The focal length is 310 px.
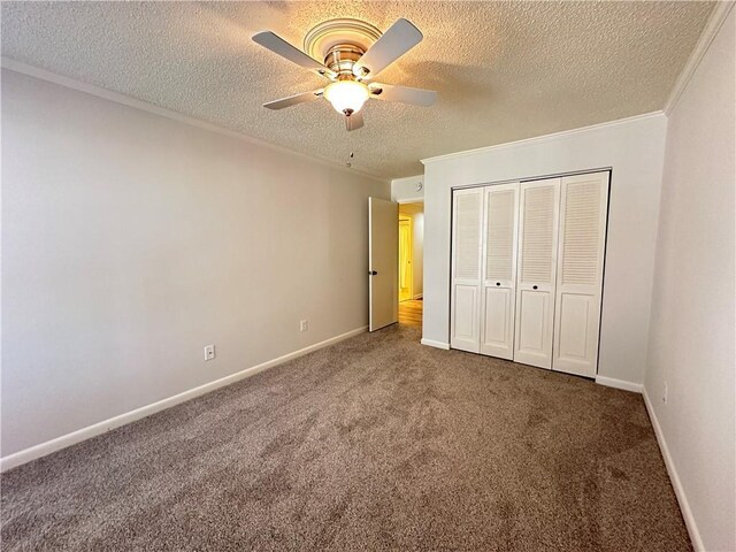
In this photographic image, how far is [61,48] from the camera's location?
1.63 metres

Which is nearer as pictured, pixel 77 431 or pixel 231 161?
pixel 77 431

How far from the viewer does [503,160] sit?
3.23 meters

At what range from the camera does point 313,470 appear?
1775 mm

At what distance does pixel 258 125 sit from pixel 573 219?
296 centimetres

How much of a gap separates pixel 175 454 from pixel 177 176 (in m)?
1.99

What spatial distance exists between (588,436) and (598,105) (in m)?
2.35

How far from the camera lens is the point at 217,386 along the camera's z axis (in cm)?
280

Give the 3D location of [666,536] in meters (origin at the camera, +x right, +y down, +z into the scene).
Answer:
(1.31, 1.14, 1.36)

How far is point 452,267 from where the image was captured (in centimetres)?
368

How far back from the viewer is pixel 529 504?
1535 millimetres

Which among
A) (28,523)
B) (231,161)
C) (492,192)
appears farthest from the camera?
(492,192)

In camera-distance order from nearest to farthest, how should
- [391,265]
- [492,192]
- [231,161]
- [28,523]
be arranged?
[28,523], [231,161], [492,192], [391,265]

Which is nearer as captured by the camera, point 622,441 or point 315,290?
point 622,441

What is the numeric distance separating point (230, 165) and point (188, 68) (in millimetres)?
1027

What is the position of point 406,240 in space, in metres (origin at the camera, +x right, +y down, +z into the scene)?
(0.91, -0.82, 7.30)

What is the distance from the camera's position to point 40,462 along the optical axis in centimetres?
185

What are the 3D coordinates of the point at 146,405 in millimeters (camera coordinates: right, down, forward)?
(-1683, 984, 2361)

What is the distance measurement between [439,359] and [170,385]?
101 inches

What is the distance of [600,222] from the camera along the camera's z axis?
2.76m

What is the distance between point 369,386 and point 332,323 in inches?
54.0

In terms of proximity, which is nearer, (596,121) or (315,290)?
(596,121)

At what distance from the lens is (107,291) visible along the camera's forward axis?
6.99 ft
